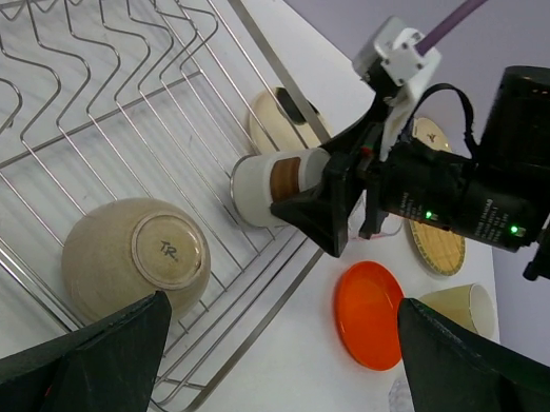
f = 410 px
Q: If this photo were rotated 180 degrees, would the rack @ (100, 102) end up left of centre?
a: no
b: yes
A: a
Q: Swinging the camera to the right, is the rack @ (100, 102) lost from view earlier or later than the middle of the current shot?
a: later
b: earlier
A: b
